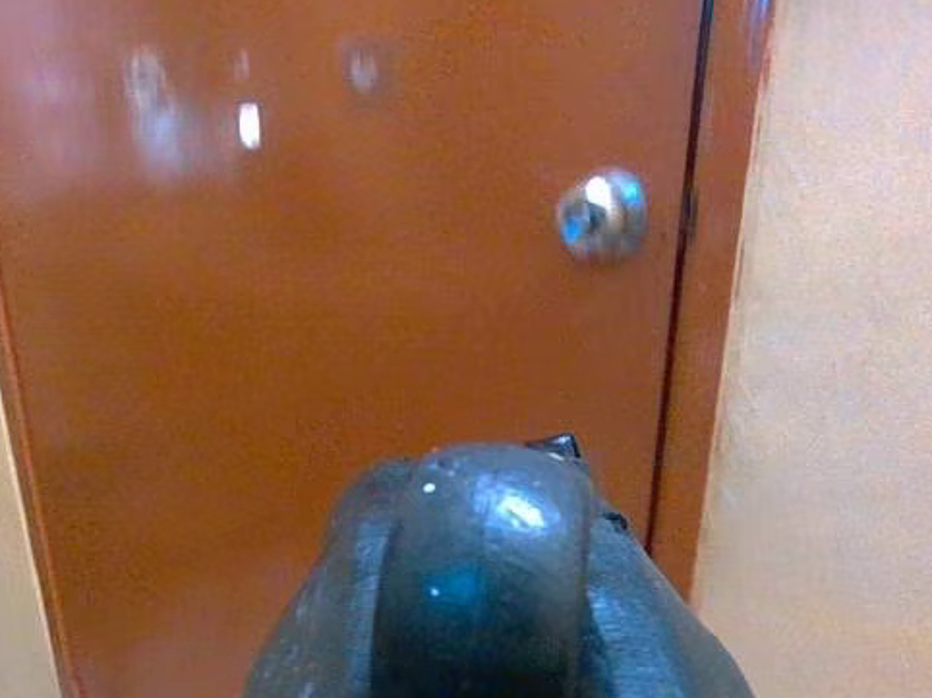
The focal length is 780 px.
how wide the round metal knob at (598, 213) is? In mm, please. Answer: Around 64 mm.
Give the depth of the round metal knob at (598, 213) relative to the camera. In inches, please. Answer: Around 22.1 in.
